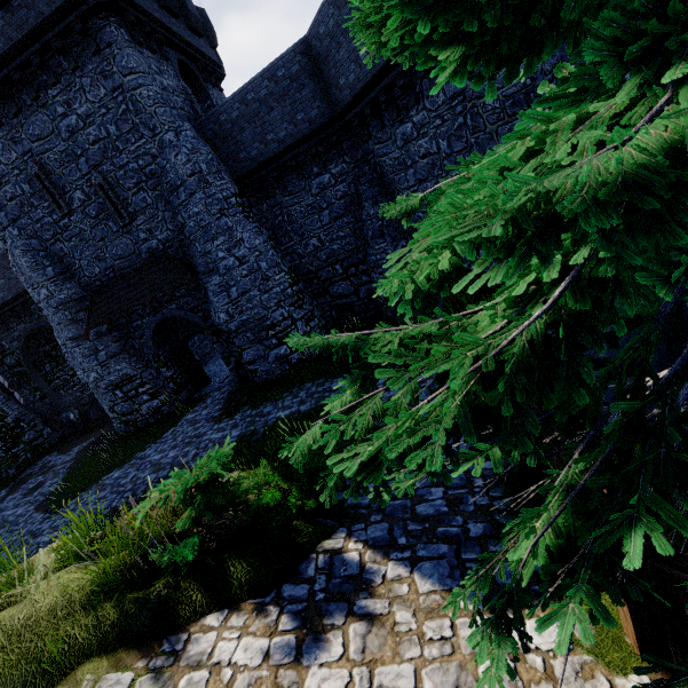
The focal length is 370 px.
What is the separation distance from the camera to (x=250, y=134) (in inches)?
586

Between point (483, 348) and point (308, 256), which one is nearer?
point (483, 348)

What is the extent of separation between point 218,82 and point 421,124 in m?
15.4

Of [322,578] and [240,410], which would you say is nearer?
[322,578]

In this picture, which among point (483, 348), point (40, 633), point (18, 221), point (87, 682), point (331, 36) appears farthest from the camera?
point (18, 221)

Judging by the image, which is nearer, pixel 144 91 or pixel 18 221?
pixel 144 91

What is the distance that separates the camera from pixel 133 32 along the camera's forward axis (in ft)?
43.4

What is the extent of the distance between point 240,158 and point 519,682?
684 inches

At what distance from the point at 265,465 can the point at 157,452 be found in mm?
9965

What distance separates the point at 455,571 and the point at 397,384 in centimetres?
290

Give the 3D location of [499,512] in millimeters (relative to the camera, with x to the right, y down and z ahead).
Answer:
(2019, 2190, 4743)

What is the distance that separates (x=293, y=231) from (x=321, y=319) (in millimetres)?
4233

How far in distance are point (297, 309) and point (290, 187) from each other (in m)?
5.32

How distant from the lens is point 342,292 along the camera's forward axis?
58.0ft

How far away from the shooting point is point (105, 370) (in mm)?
17046

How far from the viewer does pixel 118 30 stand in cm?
1271

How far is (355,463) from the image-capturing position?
212 centimetres

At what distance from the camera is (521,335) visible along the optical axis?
7.49 ft

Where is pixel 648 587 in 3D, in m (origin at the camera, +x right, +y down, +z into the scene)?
(1.40, 1.13, 1.69)

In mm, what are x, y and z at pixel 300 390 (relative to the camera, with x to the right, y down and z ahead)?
(-1626, 1758, 13587)

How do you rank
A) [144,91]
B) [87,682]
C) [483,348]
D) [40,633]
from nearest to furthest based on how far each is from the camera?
[483,348], [87,682], [40,633], [144,91]

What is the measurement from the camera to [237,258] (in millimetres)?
14690

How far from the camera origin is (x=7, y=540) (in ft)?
43.3
